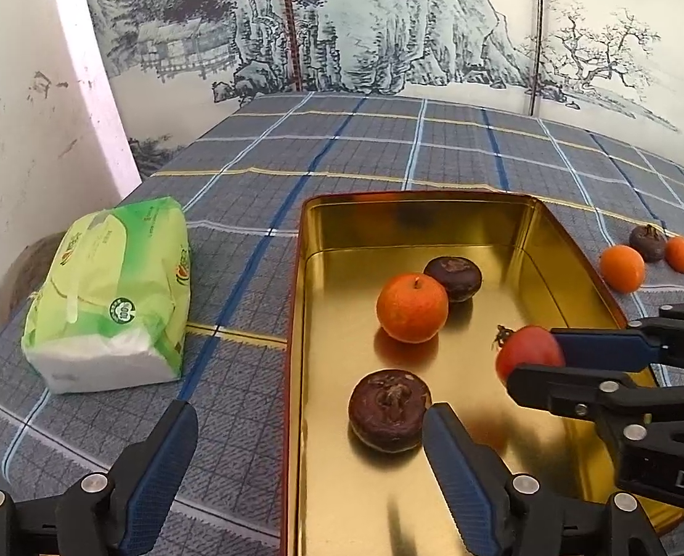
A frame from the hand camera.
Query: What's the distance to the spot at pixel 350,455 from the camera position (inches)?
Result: About 6.6 in
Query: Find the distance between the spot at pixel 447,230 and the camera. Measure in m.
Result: About 0.275 m
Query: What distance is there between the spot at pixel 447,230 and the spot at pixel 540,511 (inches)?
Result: About 9.1 in
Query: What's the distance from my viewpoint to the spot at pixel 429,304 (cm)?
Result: About 20.2 cm
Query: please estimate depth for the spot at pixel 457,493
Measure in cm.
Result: About 8.2 cm
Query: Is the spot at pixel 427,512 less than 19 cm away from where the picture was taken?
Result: Yep
